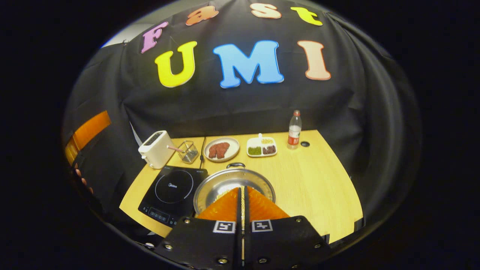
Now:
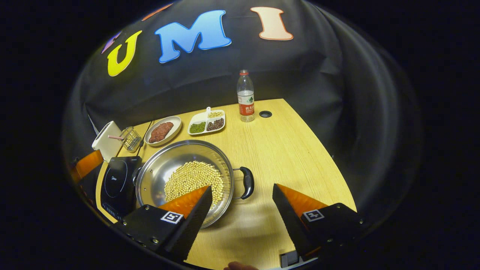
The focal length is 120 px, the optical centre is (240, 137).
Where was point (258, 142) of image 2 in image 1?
[302, 166]
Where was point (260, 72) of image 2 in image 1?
[304, 109]
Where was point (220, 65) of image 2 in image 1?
[274, 100]
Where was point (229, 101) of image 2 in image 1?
[276, 129]
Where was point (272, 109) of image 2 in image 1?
[310, 139]
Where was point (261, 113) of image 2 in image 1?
[301, 143]
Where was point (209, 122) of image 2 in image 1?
[263, 147]
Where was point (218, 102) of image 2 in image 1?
[267, 130]
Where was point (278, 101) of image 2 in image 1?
[314, 132]
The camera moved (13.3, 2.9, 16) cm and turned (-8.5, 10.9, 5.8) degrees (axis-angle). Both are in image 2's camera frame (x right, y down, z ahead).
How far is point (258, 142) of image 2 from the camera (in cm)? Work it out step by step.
Match in image 1: (302, 166)
Lens distortion: too large to triangulate
Depth by eye ≈ 38.6 cm
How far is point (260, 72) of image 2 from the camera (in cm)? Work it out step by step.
Match in image 1: (304, 109)
Lens distortion: too large to triangulate
Depth by eye ≈ 47.6 cm
